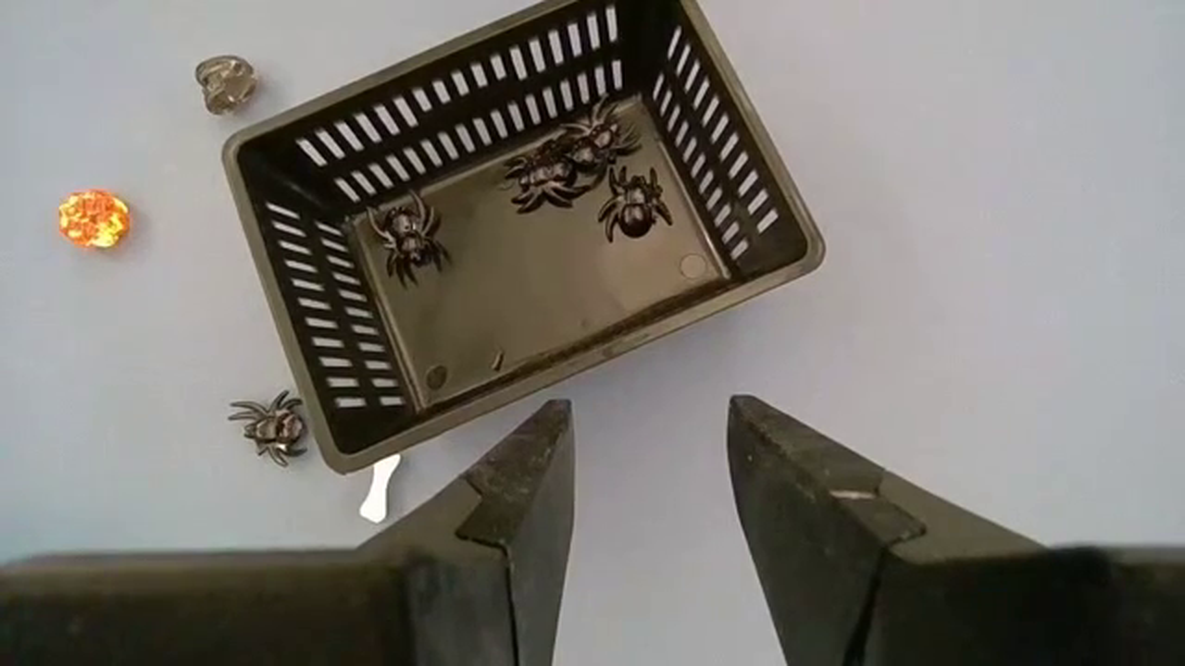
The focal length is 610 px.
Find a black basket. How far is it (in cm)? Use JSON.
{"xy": [450, 111], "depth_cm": 20.9}
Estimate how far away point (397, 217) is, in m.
0.23
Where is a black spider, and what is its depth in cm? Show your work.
Pixel: (410, 224)
Endpoints: (384, 247), (438, 228)
Size in the image = √((438 − 384)² + (247 − 228)²) = 57 px
Physical size ≈ 2.2 cm
Depth = focal length × physical size / size in the image = 610 × 2.2 / 57 = 23.5 cm
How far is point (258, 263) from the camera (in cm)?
18.2
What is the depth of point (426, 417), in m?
0.19
